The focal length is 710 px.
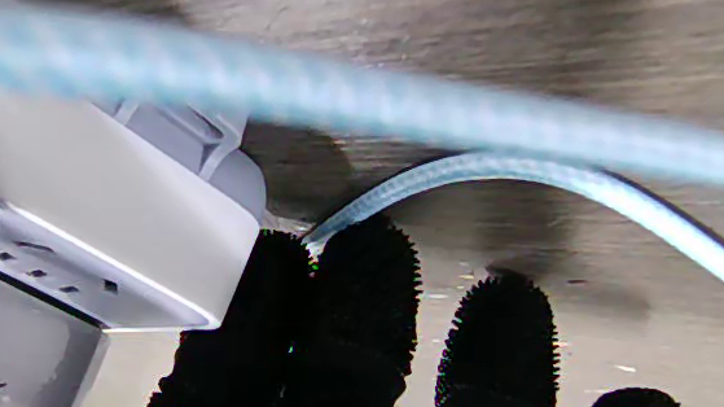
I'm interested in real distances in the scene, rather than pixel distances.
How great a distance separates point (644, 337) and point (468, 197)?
5.8 cm

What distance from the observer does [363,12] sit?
8.1 cm

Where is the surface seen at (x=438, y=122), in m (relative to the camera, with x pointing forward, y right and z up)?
(0.098, 0.009, 0.010)

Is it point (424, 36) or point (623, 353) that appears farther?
point (623, 353)

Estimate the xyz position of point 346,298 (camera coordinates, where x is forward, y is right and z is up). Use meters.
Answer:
(0.115, -0.003, -0.016)

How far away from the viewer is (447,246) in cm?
12.9

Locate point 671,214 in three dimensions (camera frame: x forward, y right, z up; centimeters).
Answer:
(10.4, 4.1, -0.2)

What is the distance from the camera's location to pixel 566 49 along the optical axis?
0.080 metres

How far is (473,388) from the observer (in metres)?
0.124

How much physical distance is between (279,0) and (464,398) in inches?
2.97

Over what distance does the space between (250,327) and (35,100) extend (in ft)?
0.155

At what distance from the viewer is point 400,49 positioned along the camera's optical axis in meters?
0.085

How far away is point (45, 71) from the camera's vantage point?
9.6 centimetres

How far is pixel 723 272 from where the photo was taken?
111mm

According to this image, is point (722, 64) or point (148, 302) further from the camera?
point (148, 302)

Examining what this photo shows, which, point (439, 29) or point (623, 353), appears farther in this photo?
point (623, 353)

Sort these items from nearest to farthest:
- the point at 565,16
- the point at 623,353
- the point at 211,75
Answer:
the point at 565,16 < the point at 211,75 < the point at 623,353

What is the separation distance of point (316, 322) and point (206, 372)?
19mm

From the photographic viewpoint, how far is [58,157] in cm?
9.1

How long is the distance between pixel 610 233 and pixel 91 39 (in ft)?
0.275

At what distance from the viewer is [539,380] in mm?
126

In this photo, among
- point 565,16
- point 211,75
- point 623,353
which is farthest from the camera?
point 623,353

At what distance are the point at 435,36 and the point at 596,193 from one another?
1.40 inches
